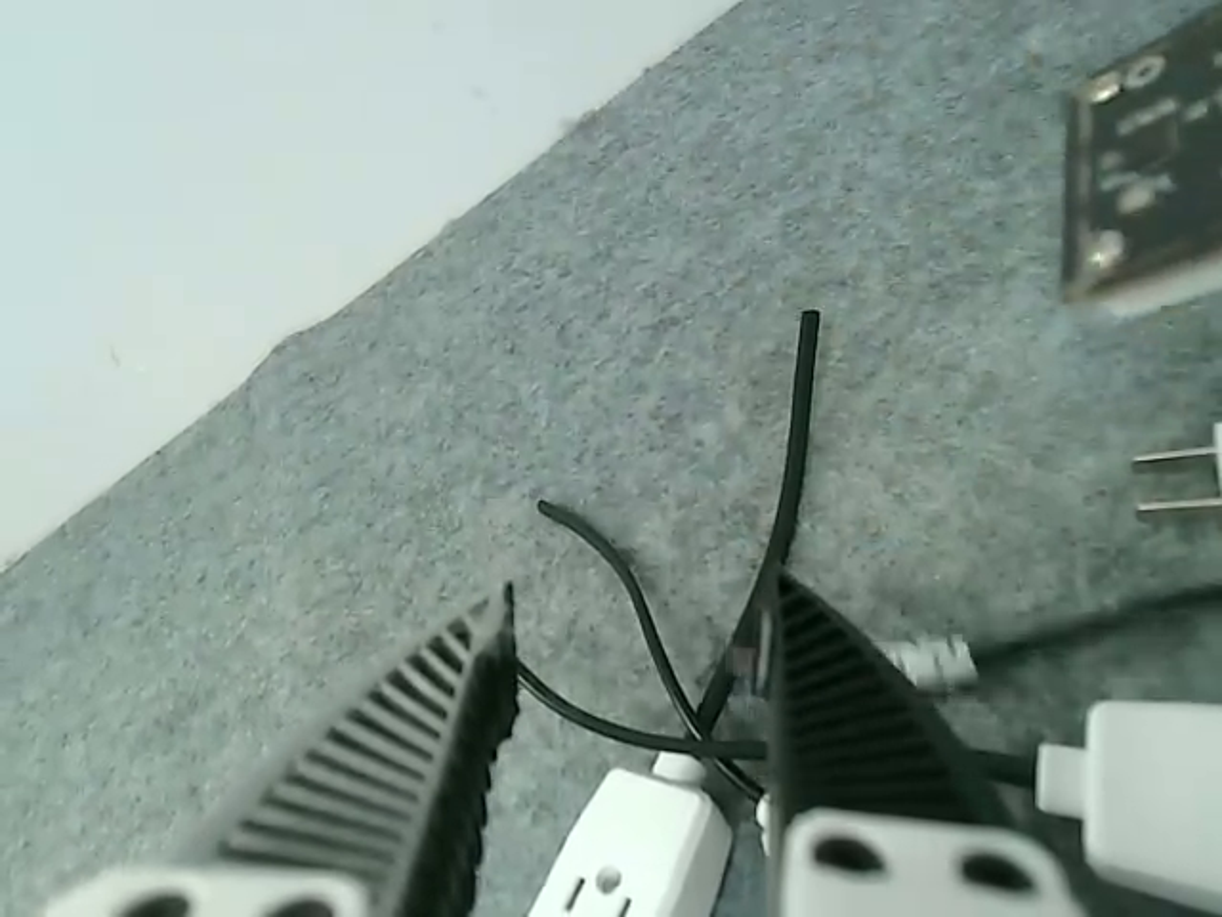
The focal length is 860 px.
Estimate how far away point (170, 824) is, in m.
0.283
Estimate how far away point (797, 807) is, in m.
0.080
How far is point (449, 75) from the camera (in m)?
0.396
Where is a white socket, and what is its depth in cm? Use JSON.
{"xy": [631, 858], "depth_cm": 17.5}
